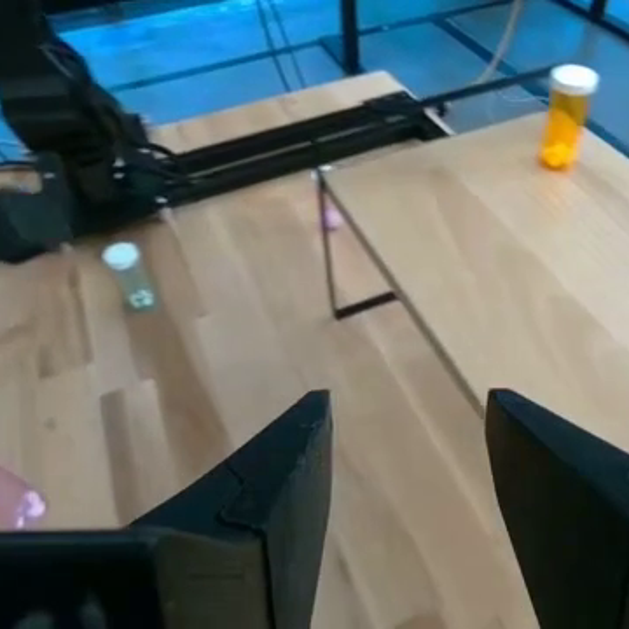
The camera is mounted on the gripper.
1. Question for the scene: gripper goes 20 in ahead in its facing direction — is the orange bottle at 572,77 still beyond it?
no
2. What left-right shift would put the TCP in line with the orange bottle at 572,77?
11.4 cm right
